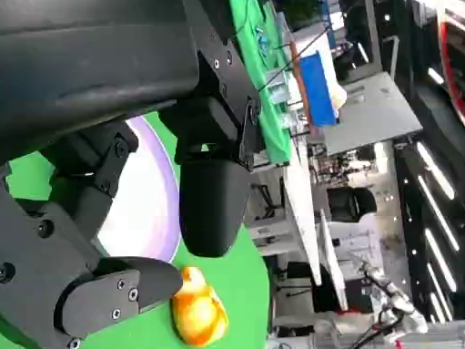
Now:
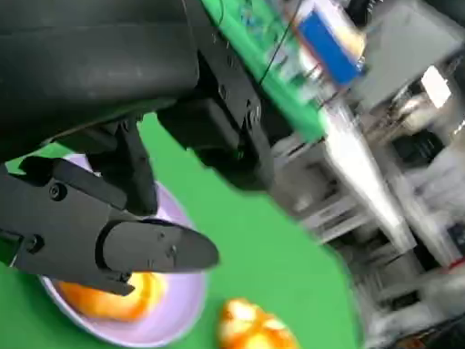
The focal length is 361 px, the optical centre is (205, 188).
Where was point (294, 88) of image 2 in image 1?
[278, 112]
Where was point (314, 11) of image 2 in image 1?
[318, 54]
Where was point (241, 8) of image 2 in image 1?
[258, 25]
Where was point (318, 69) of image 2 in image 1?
[300, 105]
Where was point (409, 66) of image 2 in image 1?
[375, 131]
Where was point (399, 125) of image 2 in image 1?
[344, 177]
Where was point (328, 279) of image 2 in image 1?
[257, 281]
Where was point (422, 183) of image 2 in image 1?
[341, 236]
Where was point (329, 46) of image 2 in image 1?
[318, 89]
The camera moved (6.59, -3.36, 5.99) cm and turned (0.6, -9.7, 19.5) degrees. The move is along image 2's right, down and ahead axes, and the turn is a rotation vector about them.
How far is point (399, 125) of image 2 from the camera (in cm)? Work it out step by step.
Same point in image 1: (344, 177)
Lens distortion: small
Corrected for the turn = (344, 177) rotated by (-0.6, 9.7, -19.5) degrees = (406, 120)
Parallax in x = 406 - 399 = 7 px, too small to triangulate
Depth by eye ~ 308.5 cm
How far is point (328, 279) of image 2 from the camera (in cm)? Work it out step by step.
Same point in image 1: (257, 281)
Lens distortion: small
Corrected for the turn = (257, 281) rotated by (-0.6, 9.7, -19.5) degrees = (351, 255)
Parallax in y = 255 - 279 = -24 px
Pixels from centre = 255 - 188 = 67 px
Depth = (focal length * move down - pixels from centre * move ahead) / parallax = (361 * (-3.36) - 67 * 5.99) / (-24) = (-1212.96 - 401.33) / (-24) = -1614.29 / (-24) = 67.3 cm
